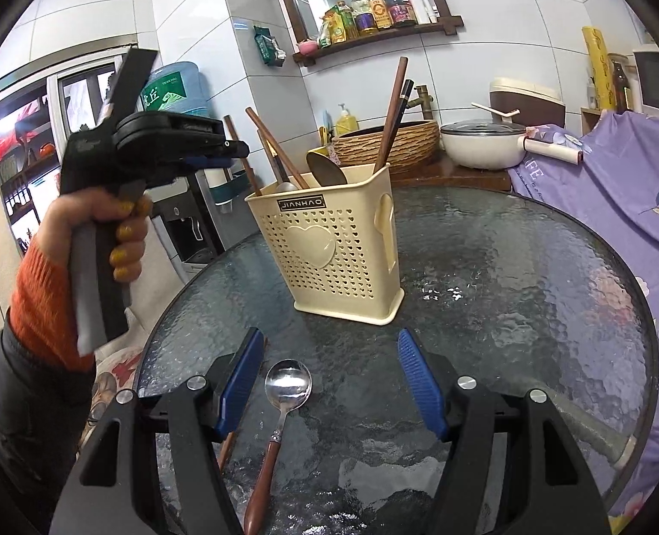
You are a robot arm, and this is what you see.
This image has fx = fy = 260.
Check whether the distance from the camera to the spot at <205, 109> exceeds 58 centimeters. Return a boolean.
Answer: true
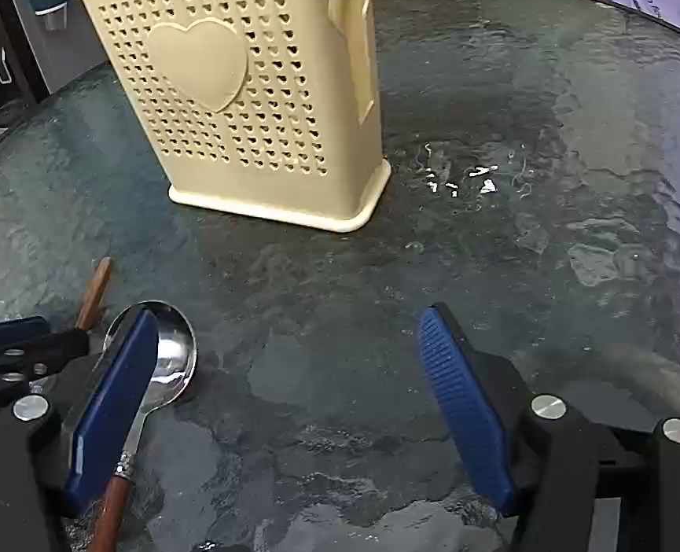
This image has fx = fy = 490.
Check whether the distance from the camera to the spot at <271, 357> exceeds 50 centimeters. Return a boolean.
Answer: false
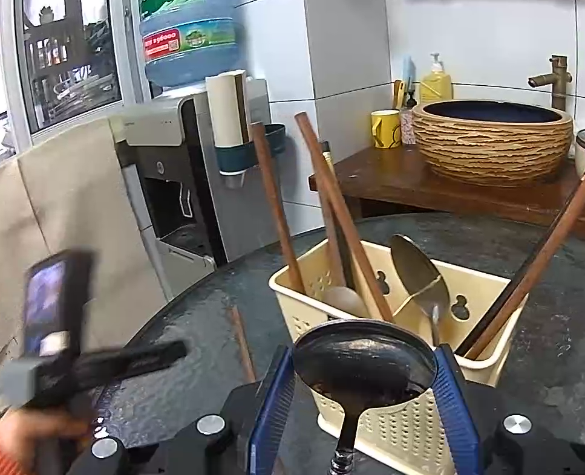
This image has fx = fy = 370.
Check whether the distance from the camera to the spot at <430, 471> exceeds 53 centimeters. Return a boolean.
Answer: false
